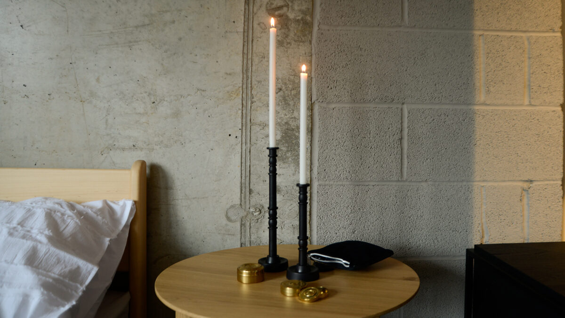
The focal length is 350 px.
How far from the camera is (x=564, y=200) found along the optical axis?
1327 millimetres

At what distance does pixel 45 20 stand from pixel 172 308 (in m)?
1.18

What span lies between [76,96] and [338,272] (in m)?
1.11

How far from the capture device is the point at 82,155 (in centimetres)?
130

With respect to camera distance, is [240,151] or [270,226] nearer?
[270,226]

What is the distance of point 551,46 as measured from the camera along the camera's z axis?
1302mm

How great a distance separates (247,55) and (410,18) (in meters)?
0.61

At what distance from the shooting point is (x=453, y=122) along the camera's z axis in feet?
4.24

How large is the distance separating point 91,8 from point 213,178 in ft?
2.51

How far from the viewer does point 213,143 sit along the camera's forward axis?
4.25ft

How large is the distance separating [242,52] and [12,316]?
1.01 metres

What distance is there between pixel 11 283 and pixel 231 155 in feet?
2.37

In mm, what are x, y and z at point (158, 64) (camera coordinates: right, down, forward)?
(-457, -349, 1292)

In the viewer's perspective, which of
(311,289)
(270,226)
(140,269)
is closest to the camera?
(311,289)

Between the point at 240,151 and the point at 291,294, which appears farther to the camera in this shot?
the point at 240,151

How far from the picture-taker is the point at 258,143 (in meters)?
1.30

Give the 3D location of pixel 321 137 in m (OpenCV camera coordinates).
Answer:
(0.14, -0.08, 1.27)

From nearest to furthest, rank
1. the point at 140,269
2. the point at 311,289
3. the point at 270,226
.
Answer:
the point at 311,289, the point at 270,226, the point at 140,269

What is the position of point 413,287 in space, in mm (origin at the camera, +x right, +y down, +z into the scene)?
(320, 314, 859)

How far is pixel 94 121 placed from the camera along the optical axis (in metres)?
1.30

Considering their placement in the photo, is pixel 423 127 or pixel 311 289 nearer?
pixel 311 289

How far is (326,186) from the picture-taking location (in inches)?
50.1

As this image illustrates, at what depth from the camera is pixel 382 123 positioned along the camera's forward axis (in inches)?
50.4
